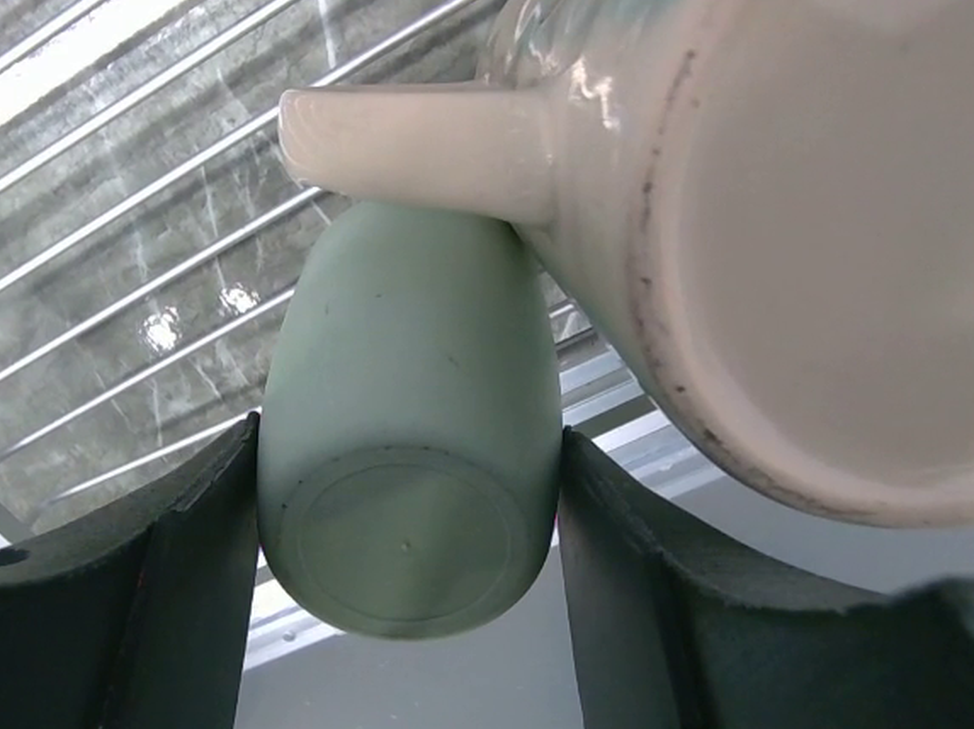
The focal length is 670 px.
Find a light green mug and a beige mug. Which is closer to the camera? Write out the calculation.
Light green mug: at (407, 461), depth ~ 10.9 cm
Beige mug: at (789, 206), depth ~ 6.1 cm
Depths: 6.1 < 10.9
Answer: beige mug
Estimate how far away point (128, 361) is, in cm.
27.0
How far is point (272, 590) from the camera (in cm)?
33.0
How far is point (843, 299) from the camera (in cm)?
6.5
